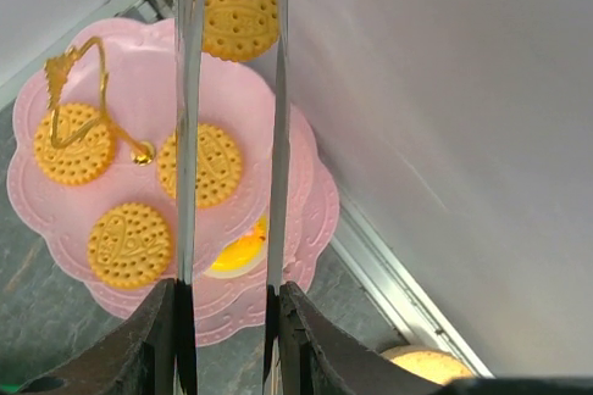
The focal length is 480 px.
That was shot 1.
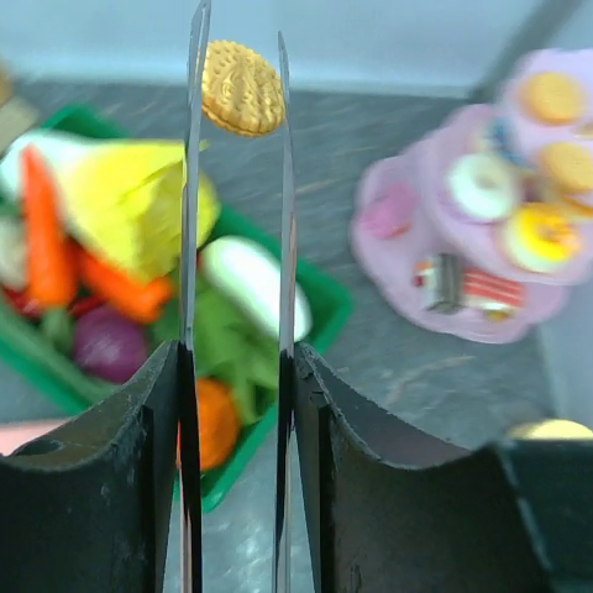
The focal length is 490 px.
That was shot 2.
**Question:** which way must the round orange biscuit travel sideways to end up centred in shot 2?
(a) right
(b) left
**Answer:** b

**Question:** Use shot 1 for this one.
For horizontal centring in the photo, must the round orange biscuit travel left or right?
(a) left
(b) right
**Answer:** b

